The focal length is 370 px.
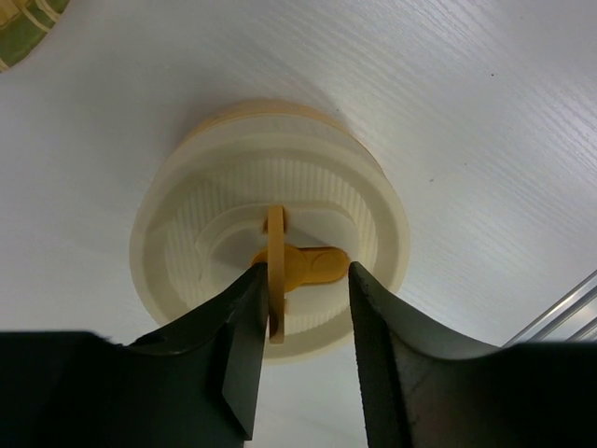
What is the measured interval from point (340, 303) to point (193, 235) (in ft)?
0.24

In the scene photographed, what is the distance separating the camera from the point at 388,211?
0.465ft

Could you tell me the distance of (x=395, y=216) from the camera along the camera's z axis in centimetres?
14.3

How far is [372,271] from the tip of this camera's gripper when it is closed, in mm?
31

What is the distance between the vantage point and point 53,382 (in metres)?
0.03

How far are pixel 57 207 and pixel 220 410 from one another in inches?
7.00

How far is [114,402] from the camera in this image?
0.04 m

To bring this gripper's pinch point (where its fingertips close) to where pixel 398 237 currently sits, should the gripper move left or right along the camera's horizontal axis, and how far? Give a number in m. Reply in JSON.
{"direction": "right", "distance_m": 0.038}

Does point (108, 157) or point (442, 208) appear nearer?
point (108, 157)

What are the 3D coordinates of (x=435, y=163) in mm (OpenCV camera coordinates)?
(75, -35, 207)

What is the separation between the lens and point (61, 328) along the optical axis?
0.24 meters

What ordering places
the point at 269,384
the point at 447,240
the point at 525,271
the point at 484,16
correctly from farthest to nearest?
the point at 269,384, the point at 525,271, the point at 447,240, the point at 484,16

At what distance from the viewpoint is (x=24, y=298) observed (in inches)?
8.92

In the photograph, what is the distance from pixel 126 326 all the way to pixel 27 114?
142 mm

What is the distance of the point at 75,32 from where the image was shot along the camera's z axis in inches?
6.26

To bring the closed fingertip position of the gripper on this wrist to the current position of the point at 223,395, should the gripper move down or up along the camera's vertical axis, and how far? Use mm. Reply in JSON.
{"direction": "down", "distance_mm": 17}

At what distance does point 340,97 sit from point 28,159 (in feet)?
0.53

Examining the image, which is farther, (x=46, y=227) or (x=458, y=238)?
(x=458, y=238)

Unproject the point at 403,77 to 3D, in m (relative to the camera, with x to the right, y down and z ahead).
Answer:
(0.050, -0.074, 0.181)

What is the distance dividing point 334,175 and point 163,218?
0.220 ft

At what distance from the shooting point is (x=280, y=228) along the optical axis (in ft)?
0.45

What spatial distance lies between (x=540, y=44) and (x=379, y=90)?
83mm

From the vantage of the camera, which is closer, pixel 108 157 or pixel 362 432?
pixel 108 157

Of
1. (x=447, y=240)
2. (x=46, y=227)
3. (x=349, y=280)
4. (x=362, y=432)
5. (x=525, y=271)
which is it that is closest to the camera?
(x=349, y=280)

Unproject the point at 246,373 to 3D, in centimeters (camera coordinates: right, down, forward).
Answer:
(-1.6, 4.2, 10.3)

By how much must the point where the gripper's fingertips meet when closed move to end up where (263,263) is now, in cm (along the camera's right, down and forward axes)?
(-1.7, -0.3, 0.0)

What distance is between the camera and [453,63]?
0.18 metres
